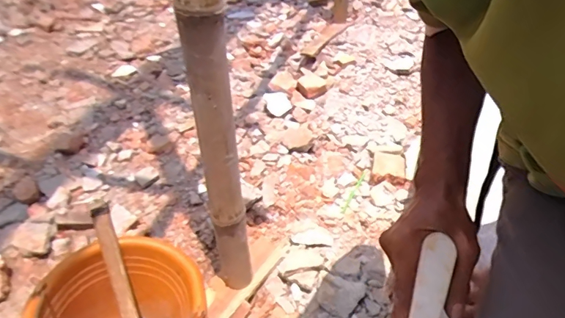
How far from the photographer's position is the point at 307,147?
116.5 cm

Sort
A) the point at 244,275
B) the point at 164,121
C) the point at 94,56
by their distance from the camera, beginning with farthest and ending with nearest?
the point at 94,56 → the point at 164,121 → the point at 244,275

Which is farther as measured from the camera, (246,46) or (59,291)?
(246,46)

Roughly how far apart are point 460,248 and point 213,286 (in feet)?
2.024

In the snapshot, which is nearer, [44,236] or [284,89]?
[44,236]

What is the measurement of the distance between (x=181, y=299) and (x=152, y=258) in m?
0.084

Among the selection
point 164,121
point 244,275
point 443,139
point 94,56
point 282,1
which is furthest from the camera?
point 282,1

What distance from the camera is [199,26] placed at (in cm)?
50.9

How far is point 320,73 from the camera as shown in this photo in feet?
4.822

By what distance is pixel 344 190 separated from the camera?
1.047 metres

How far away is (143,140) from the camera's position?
1223 mm

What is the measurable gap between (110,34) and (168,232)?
3.948 feet

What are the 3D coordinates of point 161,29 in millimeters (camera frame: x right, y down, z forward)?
(-543, -581, 1817)

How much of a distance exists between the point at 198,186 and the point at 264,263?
29.1cm

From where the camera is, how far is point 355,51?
1.582m

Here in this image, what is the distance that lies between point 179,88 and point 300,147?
51.4cm

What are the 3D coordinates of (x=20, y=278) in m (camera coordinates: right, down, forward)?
(-0.569, 0.258, 0.920)

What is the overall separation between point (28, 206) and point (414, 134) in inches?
40.10

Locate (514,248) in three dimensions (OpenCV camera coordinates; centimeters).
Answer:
(20.7, 7.9, 37.6)

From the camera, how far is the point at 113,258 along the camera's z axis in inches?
28.06

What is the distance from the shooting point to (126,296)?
0.701 metres

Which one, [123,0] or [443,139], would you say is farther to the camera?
[123,0]

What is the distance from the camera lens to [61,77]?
150.7 centimetres
